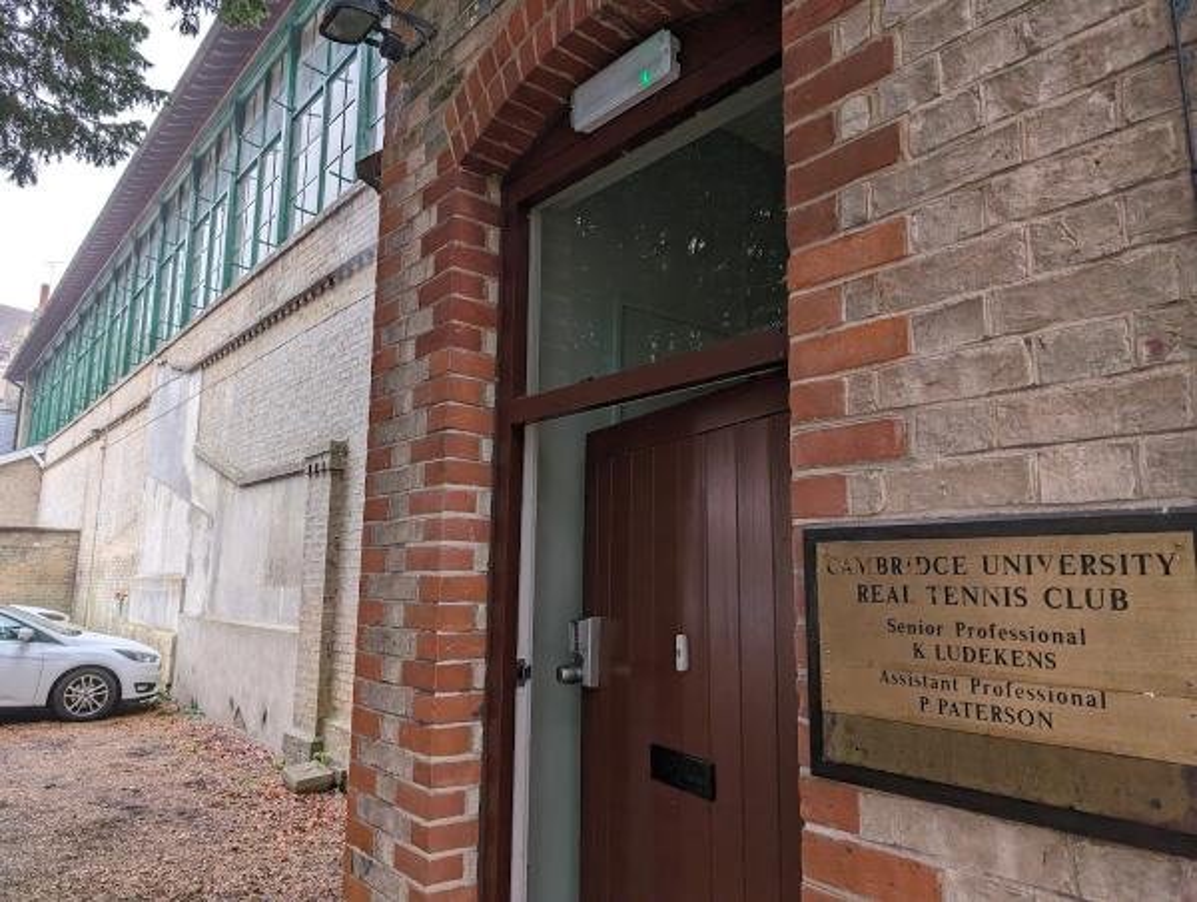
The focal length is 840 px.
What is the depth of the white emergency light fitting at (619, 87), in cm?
237.9
